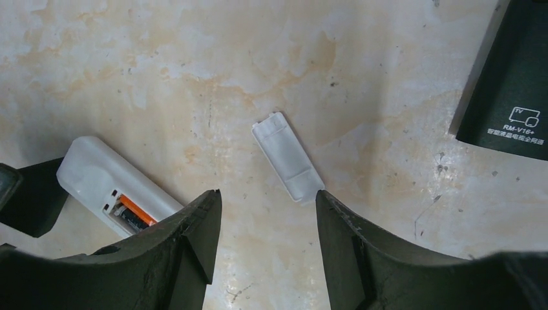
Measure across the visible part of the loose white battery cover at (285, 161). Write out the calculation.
Real span ≈ 2.3 cm
Opposite edges: (274, 168), (304, 150)
Span in pixels = √((304 - 274)² + (168 - 150)²) = 35 px
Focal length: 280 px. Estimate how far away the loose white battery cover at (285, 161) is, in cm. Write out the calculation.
Distance from the camera = focal length × real span / span in pixels = 280 × 2.3 / 35 = 18.4 cm
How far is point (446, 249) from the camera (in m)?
0.16
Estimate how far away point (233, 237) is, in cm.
21.0
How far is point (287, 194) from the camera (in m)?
0.18
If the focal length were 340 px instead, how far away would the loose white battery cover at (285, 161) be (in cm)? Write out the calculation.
Distance from the camera = focal length × real span / span in pixels = 340 × 2.3 / 35 = 22.3 cm
